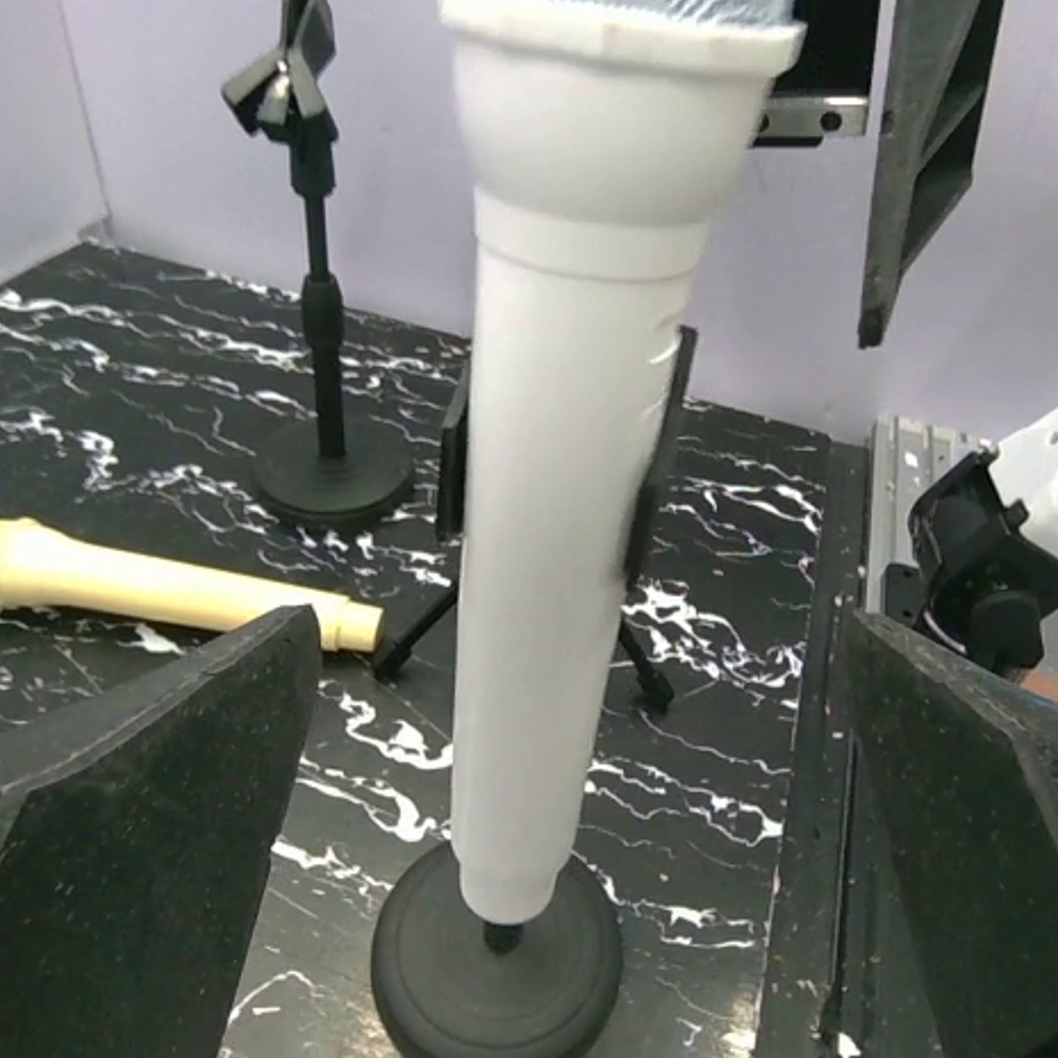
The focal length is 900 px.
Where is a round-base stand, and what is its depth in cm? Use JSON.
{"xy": [453, 1002], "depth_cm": 37.4}
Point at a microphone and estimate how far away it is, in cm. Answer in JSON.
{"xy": [12, 565], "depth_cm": 47.0}
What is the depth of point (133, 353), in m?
0.69
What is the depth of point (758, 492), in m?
0.67
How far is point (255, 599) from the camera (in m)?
0.49
